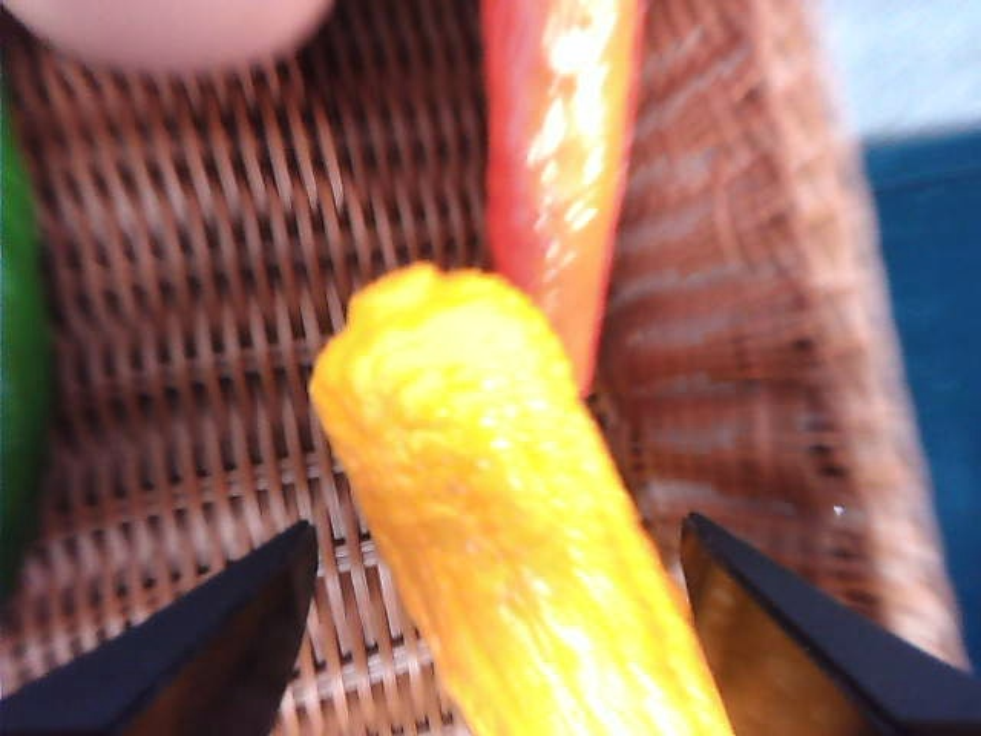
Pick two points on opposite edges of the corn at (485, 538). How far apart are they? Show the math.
Real span ≈ 4.3 cm
Edge pixels: (394, 580), (619, 477)
Apparent span = √((619 − 394)² + (580 − 477)²) = 247 px
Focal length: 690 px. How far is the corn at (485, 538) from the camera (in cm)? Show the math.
Depth = focal length × real span / apparent span = 690 × 4.3 / 247 = 12.0 cm
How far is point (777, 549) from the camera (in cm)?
13.5
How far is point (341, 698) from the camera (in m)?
0.154
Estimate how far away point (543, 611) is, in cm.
11.3
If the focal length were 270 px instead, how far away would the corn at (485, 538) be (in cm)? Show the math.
Depth = focal length × real span / apparent span = 270 × 4.3 / 247 = 4.7 cm
